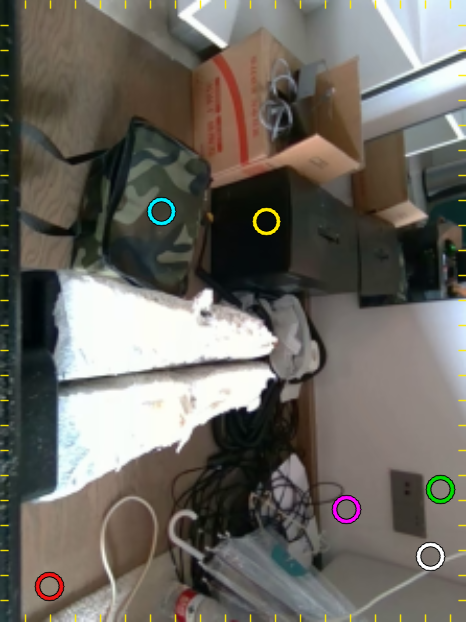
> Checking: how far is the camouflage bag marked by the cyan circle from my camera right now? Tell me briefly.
Roughly 78.2 cm.
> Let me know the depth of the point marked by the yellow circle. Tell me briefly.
Somewhere near 101.3 cm.
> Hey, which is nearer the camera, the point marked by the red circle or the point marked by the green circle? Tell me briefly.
The point marked by the red circle, I think.
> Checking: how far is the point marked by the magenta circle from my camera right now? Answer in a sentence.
That's 128.7 cm.
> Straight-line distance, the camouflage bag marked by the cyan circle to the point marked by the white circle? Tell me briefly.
Best guess: 114.7 cm.
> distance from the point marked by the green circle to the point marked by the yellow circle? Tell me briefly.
Roughly 85.2 cm.
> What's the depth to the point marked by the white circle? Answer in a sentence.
The point marked by the white circle sits about 112.9 cm away.
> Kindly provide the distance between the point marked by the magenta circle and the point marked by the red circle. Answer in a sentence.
They're about 88.9 cm apart.
